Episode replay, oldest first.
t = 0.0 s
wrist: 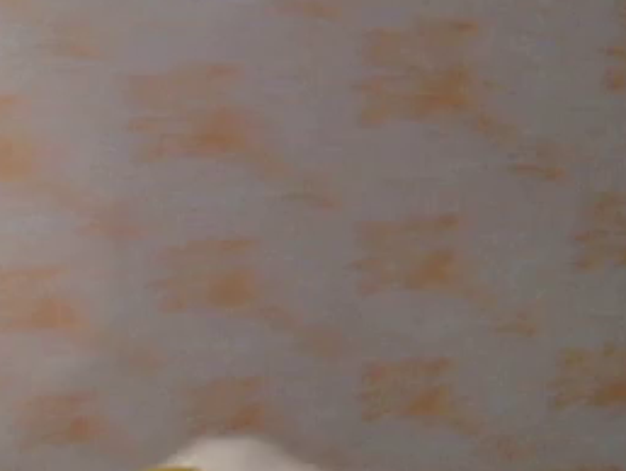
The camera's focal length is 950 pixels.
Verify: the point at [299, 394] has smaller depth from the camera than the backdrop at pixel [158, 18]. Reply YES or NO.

NO

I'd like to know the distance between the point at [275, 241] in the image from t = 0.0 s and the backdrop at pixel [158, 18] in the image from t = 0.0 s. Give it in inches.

5

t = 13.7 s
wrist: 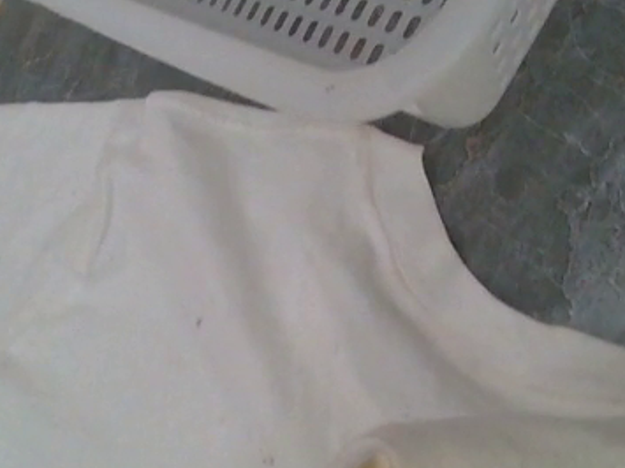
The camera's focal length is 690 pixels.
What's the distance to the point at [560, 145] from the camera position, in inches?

10

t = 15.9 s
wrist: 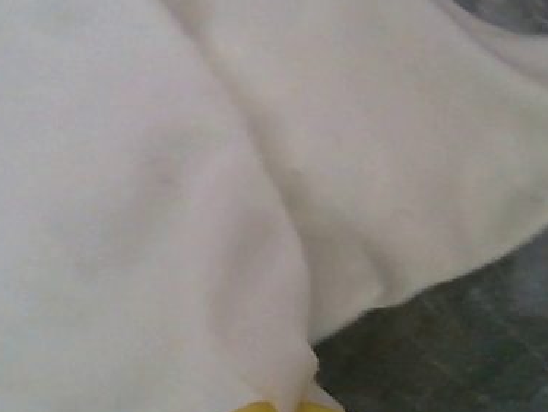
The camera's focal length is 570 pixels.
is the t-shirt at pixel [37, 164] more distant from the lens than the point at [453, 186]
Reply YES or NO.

YES

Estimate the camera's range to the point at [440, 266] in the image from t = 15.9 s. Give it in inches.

5

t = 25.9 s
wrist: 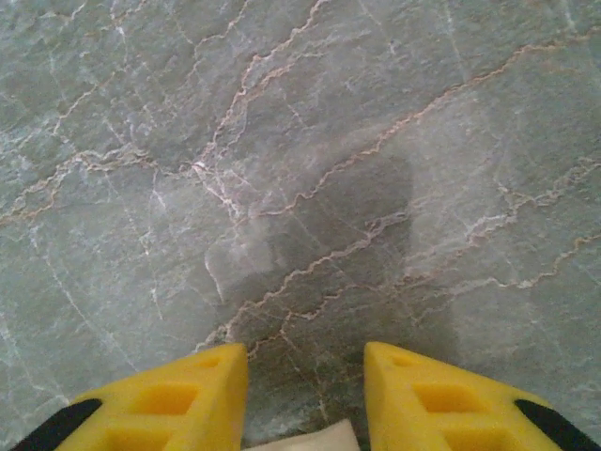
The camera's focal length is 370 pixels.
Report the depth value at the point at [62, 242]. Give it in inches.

4

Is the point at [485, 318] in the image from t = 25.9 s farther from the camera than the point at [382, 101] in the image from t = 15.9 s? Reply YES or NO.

NO

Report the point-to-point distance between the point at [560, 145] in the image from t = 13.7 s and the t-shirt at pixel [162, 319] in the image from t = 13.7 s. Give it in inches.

7

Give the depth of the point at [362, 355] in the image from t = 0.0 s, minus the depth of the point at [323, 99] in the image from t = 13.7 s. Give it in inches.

12

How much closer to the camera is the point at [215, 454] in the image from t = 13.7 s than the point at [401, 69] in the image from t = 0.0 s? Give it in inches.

3

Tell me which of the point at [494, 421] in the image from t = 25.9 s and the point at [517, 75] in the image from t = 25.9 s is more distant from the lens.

point at [517, 75] in the image from t = 25.9 s

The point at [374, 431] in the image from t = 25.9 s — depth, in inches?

3

